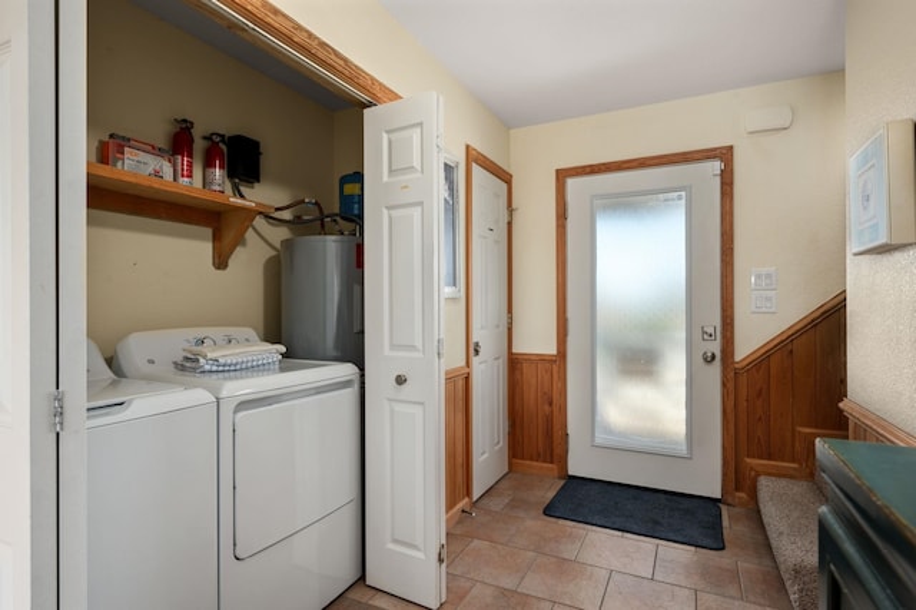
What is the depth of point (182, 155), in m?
2.148
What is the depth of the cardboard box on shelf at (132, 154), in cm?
193.9
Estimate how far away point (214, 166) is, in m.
2.258
